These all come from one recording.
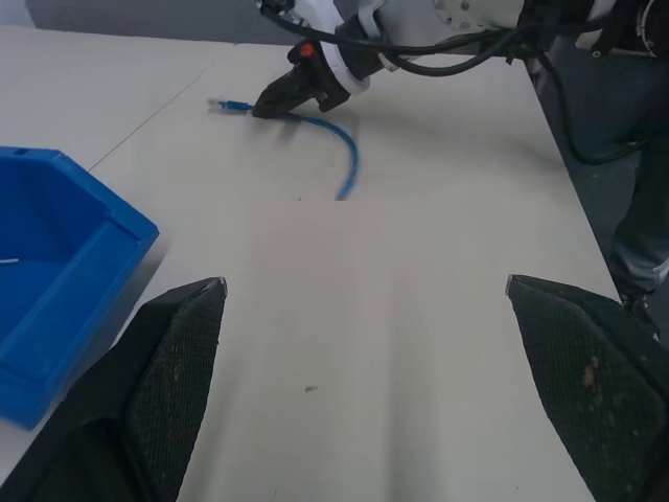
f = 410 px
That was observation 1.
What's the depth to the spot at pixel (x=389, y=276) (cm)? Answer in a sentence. Along the camera's viewing axis, the spot at pixel (x=389, y=276) is 24.6 cm out.
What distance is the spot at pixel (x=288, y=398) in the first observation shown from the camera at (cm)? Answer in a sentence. The camera's distance to the spot at pixel (x=288, y=398) in the first observation shown comes out to 19.0 cm.
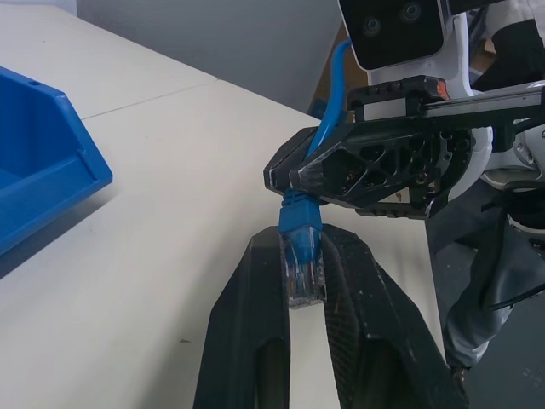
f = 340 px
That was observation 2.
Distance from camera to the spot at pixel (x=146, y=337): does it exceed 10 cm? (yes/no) Yes.
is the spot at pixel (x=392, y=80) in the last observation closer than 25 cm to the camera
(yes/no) Yes.
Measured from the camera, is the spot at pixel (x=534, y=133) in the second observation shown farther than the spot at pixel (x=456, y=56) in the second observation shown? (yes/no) Yes.
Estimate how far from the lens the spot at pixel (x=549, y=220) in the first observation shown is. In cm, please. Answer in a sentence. In camera coordinates, the spot at pixel (x=549, y=220) in the first observation shown has a depth of 28.9 cm.
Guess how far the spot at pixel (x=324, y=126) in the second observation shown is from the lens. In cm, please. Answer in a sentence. Measured from the camera, the spot at pixel (x=324, y=126) in the second observation shown is 12.6 cm away.
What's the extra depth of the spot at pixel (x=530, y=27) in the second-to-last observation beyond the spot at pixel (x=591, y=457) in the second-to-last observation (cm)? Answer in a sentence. Measured from the camera, the spot at pixel (x=530, y=27) in the second-to-last observation sits behind the spot at pixel (x=591, y=457) in the second-to-last observation by 19.0 cm.
